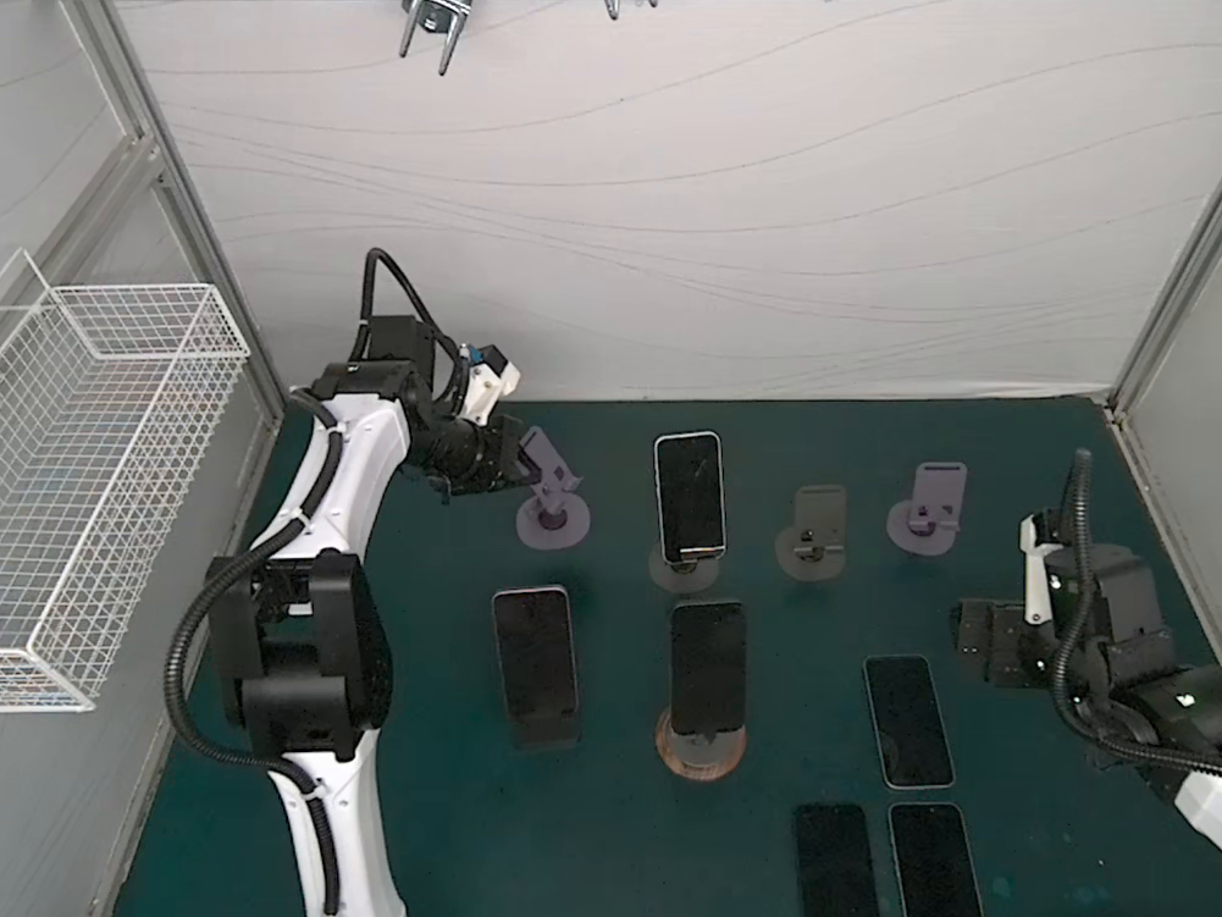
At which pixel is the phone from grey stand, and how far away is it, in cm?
(934, 860), 84.2 cm
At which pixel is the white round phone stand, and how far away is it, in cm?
(690, 573), 106.5 cm
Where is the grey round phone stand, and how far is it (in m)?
(811, 547), 1.041 m
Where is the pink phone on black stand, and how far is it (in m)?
(531, 631), 0.844 m
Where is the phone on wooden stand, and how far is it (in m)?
(708, 635), 0.825 m
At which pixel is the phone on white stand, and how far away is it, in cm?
(686, 465), 98.0 cm
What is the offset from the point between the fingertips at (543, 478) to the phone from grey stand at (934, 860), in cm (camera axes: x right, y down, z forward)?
38.4, 36.1, -10.9
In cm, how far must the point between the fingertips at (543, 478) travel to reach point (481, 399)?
11.2
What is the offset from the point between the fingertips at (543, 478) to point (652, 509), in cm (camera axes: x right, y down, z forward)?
11.5, 3.5, 3.9
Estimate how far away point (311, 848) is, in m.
0.602
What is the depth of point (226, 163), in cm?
98.9
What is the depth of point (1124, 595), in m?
0.592
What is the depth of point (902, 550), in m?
1.093
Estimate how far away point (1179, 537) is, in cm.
116.4
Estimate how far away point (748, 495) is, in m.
1.001
